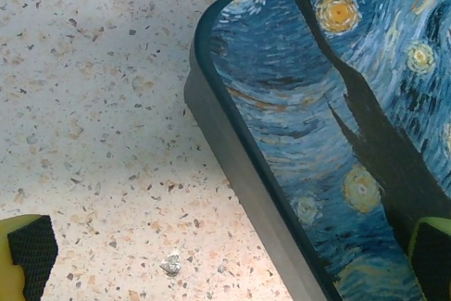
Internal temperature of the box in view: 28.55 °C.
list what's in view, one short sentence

A blue tin-like box with a starry painted top, a pale speckled surface, and two gripper fingers with black pads.

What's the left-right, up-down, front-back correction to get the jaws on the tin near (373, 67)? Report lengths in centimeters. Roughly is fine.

right by 4, then up by 4, then forward by 3

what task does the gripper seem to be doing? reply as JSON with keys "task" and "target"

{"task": "approaching or handling an object", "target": "tin with a swirly painted top"}

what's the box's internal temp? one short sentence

The box's internal temperature is 28.55 °C.

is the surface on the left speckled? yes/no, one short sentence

Yes, the surface on the left is speckled.

